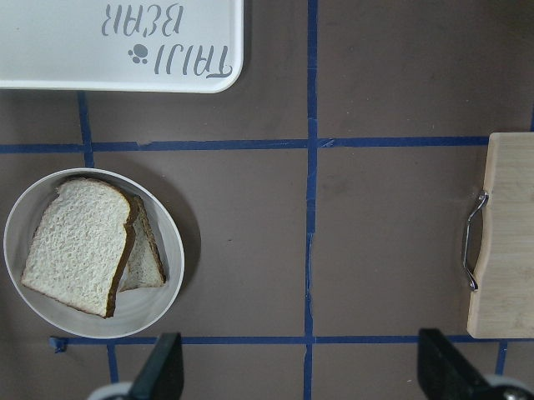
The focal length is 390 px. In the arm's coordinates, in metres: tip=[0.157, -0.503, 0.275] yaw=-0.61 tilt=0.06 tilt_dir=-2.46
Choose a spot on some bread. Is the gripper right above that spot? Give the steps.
Bread: at (84, 237)
Going straight down, the gripper lands at: (283, 209)
Error right in the picture ≈ -0.210 m
Error up in the picture ≈ -0.020 m
Picture right, in the arm's axes = (cos(yaw), sin(yaw)) = (cos(-0.61), sin(-0.61)) = (0.820, -0.573)
Picture up, in the arm's axes = (-sin(yaw), cos(yaw)) = (0.573, 0.820)
Move = error right × picture right + error up × picture up = -0.210 × (0.820, -0.573) + (-0.020) × (0.573, 0.820) = (-0.184, 0.104) m
Goal = tip + move = (0.157, -0.503) + (-0.184, 0.104) = (-0.027, -0.399) m
Length of the move = √((-0.184)² + 0.104²) = 0.211 m
Lined up (within 0.02 m)? 0.211 ≥ 0.02, so no
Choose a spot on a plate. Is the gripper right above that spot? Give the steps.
Plate: at (142, 306)
Going straight down, the gripper lands at: (283, 209)
Error right in the picture ≈ -0.167 m
Error up in the picture ≈ -0.112 m
Picture right, in the arm's axes = (cos(yaw), sin(yaw)) = (cos(-0.61), sin(-0.61)) = (0.820, -0.573)
Picture up, in the arm's axes = (-sin(yaw), cos(yaw)) = (0.573, 0.820)
Move = error right × picture right + error up × picture up = -0.167 × (0.820, -0.573) + (-0.112) × (0.573, 0.820) = (-0.201, 0.004) m
Goal = tip + move = (0.157, -0.503) + (-0.201, 0.004) = (-0.044, -0.499) m
Length of the move = √((-0.201)² + 0.004²) = 0.201 m
Lined up (within 0.02 m)? 0.201 ≥ 0.02, so no
